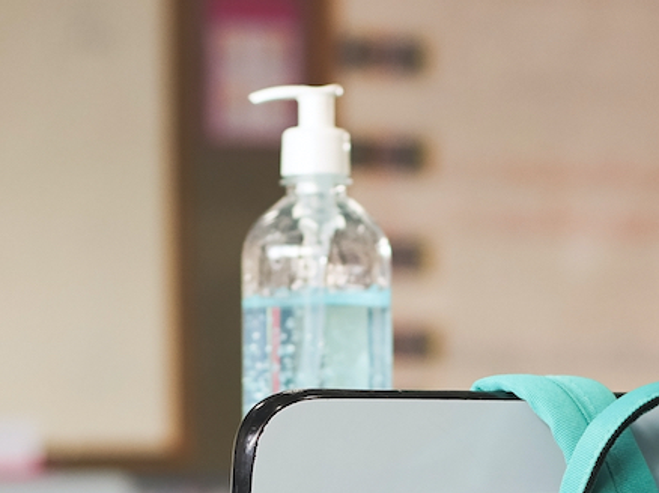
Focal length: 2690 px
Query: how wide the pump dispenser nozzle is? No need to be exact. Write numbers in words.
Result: five centimetres
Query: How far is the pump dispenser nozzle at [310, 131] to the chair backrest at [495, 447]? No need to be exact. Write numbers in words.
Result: thirty-six centimetres
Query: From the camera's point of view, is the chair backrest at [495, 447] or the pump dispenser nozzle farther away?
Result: the pump dispenser nozzle
